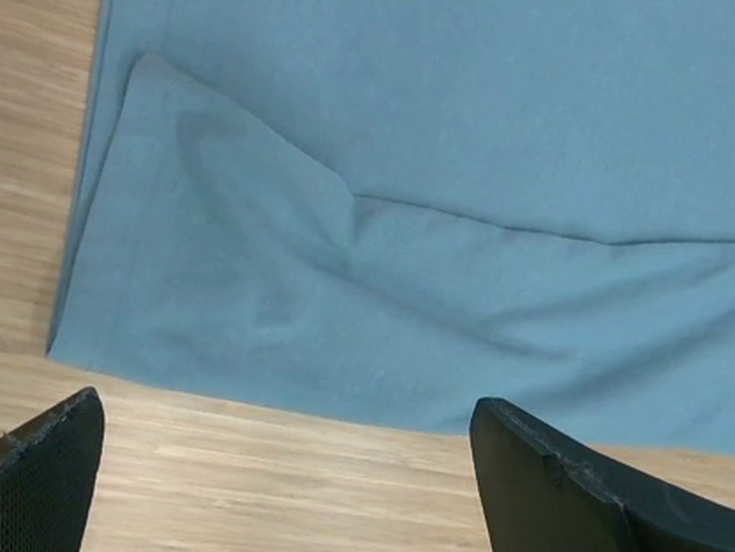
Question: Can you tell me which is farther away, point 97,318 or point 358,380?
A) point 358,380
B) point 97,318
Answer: A

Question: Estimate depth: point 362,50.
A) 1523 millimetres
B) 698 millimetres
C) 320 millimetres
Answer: C

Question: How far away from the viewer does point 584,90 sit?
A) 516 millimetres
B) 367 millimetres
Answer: B

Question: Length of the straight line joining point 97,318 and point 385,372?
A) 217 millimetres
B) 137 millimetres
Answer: B

